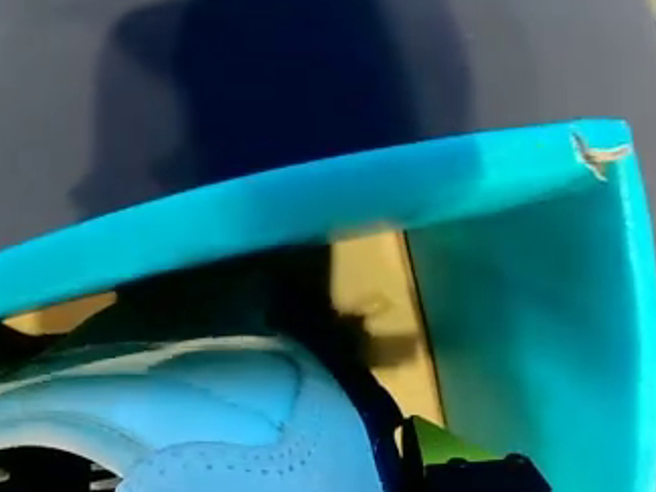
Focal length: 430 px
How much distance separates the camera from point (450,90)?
about 199 mm
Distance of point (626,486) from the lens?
about 66 mm
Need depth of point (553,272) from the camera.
about 85 mm
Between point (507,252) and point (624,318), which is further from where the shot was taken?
point (507,252)
